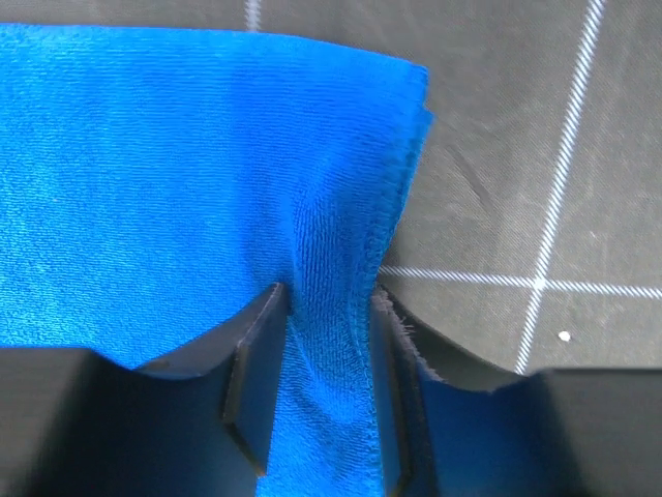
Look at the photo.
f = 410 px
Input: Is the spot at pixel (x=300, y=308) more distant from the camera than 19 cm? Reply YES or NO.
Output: NO
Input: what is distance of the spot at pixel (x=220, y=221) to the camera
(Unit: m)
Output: 0.142 m
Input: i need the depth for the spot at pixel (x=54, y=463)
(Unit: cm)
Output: 3.2 cm
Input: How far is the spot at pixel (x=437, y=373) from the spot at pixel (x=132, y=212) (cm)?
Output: 12.0 cm
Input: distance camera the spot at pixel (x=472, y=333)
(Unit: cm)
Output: 15.2 cm
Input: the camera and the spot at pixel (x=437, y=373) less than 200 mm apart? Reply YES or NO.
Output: YES
